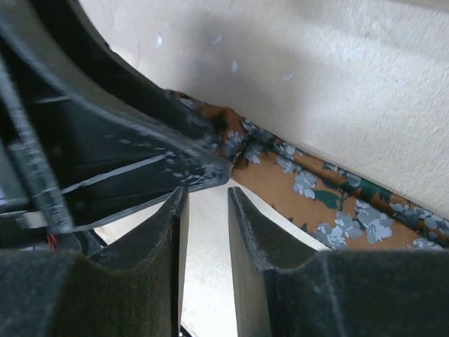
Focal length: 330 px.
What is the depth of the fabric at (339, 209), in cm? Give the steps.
Actual size ≈ 3.8 cm
Edges: (323, 242), (357, 175)
Apparent size = √((357 − 323)² + (242 − 175)²) = 75 px
Distance from the camera = focal length × actual size ÷ apparent size = 330 × 3.8 ÷ 75 = 16.7 cm
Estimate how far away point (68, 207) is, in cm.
14.4
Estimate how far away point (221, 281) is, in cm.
25.1
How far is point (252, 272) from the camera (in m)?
0.075
